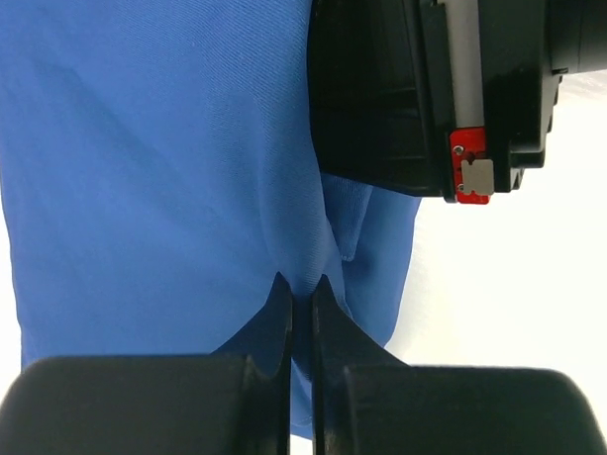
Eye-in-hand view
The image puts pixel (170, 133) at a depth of 15.3 centimetres.
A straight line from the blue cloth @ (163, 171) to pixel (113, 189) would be 3.4 centimetres long.
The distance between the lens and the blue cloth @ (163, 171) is 16.1 centimetres.
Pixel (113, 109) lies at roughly 16.4 centimetres from the camera.
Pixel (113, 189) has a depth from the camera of 17.8 centimetres.
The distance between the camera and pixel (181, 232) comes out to 16.6 centimetres.
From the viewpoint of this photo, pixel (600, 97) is 16.9 centimetres away.
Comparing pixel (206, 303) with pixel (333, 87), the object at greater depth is pixel (206, 303).
